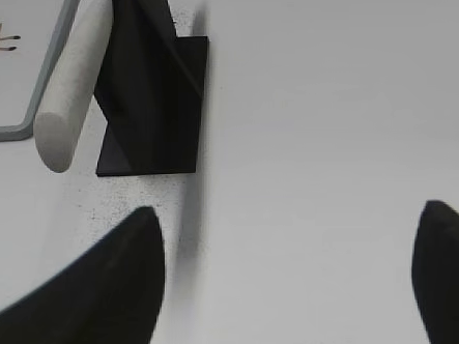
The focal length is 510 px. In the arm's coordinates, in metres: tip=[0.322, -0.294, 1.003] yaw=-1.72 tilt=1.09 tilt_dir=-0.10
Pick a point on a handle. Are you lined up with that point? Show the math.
Handle: pixel (67, 96)
Spot straight below the gripper: below the image
Gap right in the image ≈ -0.116 m
Gap up in the image ≈ 0.123 m
Image right, in the arm's axes = (cos(yaw), sin(yaw)) = (cos(-1.72), sin(-1.72)) = (-0.149, -0.989)
Image up, in the arm's axes = (-sin(yaw), cos(yaw)) = (0.989, -0.149)
Move = gap right · image right + gap up · image up = -0.116 · (-0.149, -0.989) + 0.123 · (0.989, -0.149) = (0.139, 0.096) m
Goal = tip + move = (0.322, -0.294) + (0.139, 0.096) = (0.461, -0.198) m
Distance to move = √(0.139² + 0.096²) = 0.169 m
Lined up (within 0.02 m)? 0.169 ≥ 0.02, so no
